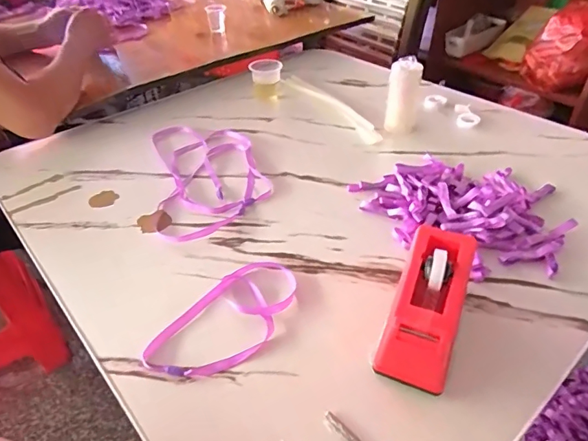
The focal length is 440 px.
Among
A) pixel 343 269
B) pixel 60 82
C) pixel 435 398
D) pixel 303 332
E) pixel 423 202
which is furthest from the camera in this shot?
pixel 60 82

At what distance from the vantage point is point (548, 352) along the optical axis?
0.435m

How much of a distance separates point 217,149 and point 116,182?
16.8 centimetres

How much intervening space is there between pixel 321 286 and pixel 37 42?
0.939 meters

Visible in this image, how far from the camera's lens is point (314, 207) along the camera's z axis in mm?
593

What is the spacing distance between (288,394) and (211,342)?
0.092 meters

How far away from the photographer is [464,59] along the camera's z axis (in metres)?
1.874

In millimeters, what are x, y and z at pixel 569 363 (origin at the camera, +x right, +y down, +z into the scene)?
(253, 132, 422)

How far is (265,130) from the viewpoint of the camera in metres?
0.783

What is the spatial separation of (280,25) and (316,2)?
0.168 metres

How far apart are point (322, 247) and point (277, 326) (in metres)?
0.132

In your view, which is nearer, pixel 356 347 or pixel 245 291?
pixel 356 347

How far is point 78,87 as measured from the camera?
2.544 feet

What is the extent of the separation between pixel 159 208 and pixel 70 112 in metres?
0.356

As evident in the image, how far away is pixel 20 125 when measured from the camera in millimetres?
779

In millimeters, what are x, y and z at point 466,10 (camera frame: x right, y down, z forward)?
(700, -855, 1835)

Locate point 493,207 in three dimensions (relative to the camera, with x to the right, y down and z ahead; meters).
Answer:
(0.242, -0.016, 0.553)

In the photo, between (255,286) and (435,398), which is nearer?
(435,398)

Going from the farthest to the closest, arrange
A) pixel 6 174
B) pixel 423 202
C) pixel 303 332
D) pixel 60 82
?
pixel 60 82
pixel 6 174
pixel 423 202
pixel 303 332

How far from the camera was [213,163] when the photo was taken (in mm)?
691

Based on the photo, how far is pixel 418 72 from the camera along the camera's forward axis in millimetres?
726

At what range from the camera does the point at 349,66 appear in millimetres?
1097

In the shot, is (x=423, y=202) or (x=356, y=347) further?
(x=423, y=202)
